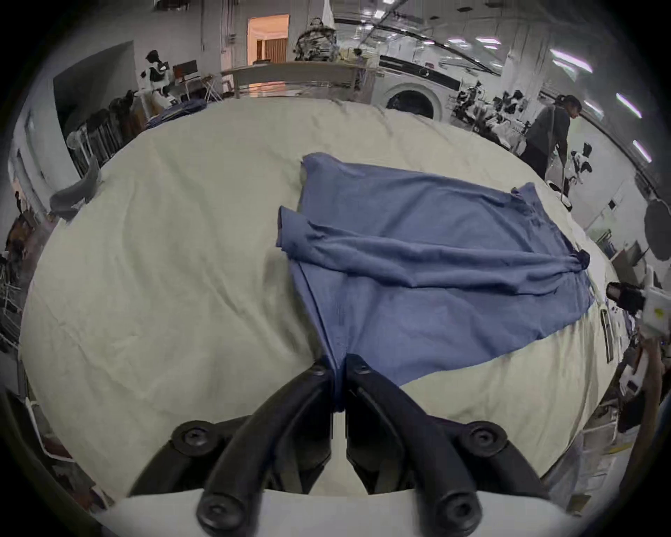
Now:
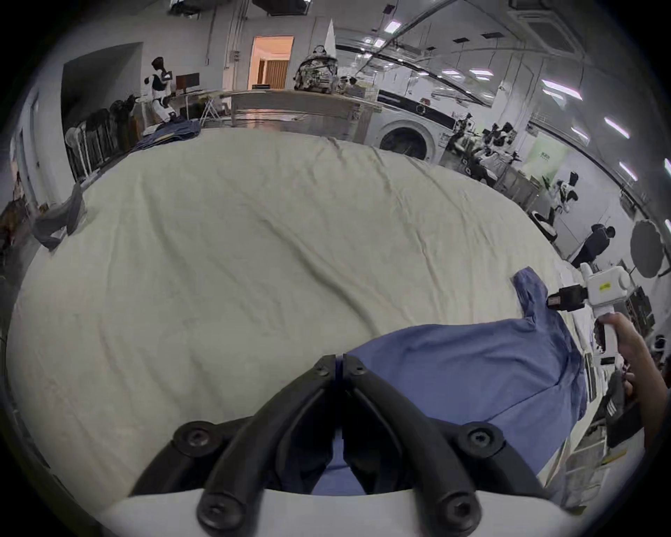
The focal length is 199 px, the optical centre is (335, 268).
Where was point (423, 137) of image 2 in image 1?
[429, 100]
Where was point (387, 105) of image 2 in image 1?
[389, 69]
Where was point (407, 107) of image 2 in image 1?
[410, 71]
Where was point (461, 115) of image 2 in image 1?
[471, 83]
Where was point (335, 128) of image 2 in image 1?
[339, 95]
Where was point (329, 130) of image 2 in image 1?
[333, 96]
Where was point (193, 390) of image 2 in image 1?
[200, 284]
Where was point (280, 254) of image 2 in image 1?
[289, 175]
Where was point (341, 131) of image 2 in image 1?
[345, 97]
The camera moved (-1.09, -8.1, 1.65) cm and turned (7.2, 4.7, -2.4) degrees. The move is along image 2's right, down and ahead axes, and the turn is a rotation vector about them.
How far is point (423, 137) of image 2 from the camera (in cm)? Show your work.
Match in image 1: (429, 100)
Lens distortion: too large to triangulate
Depth by eye ≈ 108.3 cm
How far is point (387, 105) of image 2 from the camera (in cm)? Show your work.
Match in image 1: (389, 69)
Lens distortion: too large to triangulate
Depth by eye ≈ 93.0 cm
